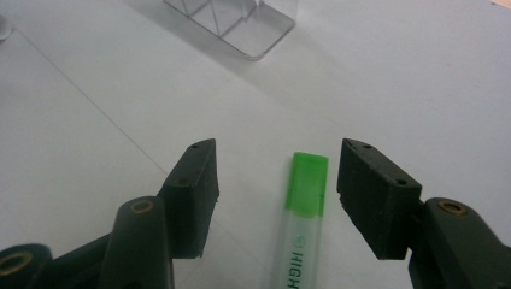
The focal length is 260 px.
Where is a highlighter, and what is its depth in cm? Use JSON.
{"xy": [305, 222], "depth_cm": 15.7}
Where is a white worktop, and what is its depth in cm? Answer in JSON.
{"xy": [90, 121], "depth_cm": 20.9}
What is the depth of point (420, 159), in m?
0.182
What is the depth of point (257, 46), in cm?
22.7
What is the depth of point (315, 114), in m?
0.199
